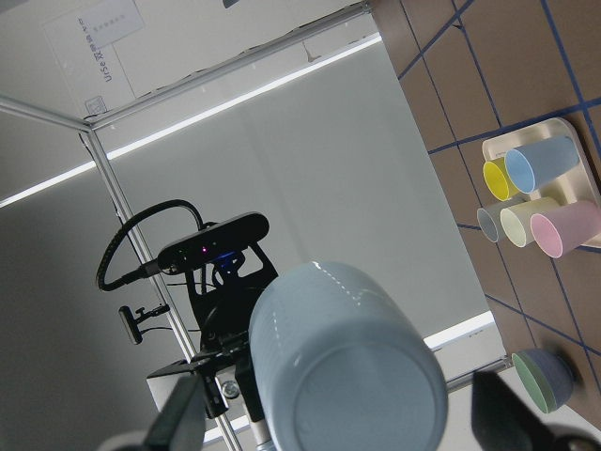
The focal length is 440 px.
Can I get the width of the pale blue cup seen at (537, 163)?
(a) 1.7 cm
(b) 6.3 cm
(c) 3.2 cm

(b) 6.3 cm

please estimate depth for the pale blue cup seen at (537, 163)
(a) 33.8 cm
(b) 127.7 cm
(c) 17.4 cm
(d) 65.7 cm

(d) 65.7 cm

